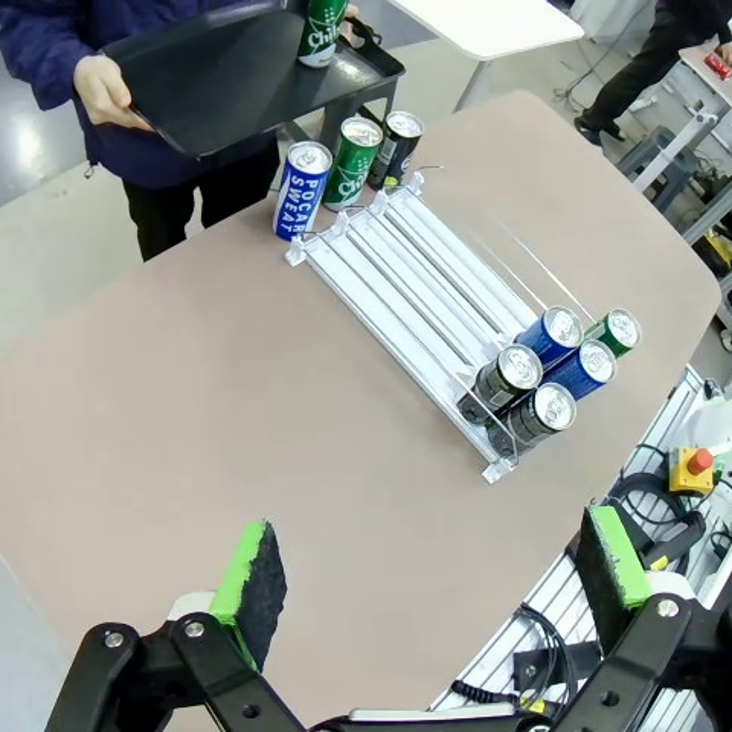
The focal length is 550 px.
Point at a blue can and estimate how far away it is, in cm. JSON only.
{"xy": [308, 159], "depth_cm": 59.4}
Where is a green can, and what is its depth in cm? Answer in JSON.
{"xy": [360, 144], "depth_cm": 62.4}
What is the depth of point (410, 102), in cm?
227.7
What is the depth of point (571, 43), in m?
3.075
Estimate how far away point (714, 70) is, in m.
1.638
